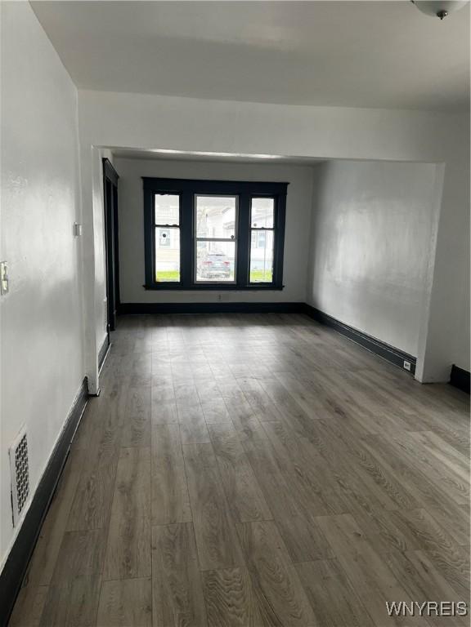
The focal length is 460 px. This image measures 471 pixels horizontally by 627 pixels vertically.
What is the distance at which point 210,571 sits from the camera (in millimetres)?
2002

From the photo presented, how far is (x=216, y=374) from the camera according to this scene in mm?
4695

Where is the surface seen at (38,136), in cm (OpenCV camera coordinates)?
(-102, -91, 237)

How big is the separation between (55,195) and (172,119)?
4.67 feet

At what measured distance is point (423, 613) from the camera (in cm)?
183

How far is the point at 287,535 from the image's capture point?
7.36 feet

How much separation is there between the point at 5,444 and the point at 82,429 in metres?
1.61

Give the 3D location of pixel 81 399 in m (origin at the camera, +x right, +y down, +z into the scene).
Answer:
(-1.21, 0.68, 3.63)

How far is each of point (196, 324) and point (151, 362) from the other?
7.28 feet

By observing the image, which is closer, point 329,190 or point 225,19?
point 225,19

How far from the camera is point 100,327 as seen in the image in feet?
16.8

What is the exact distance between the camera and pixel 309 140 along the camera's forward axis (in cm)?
400

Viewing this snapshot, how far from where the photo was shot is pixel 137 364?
4945 millimetres

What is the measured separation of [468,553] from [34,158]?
2.82 meters

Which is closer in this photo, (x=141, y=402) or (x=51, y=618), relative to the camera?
(x=51, y=618)

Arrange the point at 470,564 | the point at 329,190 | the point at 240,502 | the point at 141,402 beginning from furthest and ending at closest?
1. the point at 329,190
2. the point at 141,402
3. the point at 240,502
4. the point at 470,564

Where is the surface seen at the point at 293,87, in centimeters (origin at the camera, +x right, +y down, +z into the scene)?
(43, -169, 344)

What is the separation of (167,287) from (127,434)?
16.1ft

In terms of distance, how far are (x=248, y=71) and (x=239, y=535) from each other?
2837 millimetres

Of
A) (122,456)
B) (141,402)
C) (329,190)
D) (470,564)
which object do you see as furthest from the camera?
(329,190)

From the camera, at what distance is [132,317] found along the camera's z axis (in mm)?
7535

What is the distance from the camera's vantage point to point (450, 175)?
167 inches
